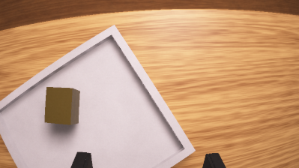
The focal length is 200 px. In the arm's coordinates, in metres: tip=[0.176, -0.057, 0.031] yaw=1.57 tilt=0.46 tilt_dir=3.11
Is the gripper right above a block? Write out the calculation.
Block: at (62, 106)
Spot straight below the gripper: (145, 155)
Offset right in the picture: about -0.075 m
Offset up in the picture: about 0.046 m
Picture right, in the arm's axes = (cos(yaw), sin(yaw)) = (cos(1.57), sin(1.57)) = (0.001, 1.000)
Picture up, in the arm's axes = (-sin(yaw), cos(yaw)) = (-1.000, 0.001)
Move = offset right * picture right + offset up * picture up = -0.075 * (0.001, 1.000) + 0.046 * (-1.000, 0.001) = (-0.046, -0.075) m
Target = tip + move = (0.176, -0.057) + (-0.046, -0.075) = (0.130, -0.132) m
Distance to move = sqrt((-0.046)^2 + (-0.075)^2) = 0.088 m
Lined up (within 0.02 m)? 0.088 >= 0.02, so no
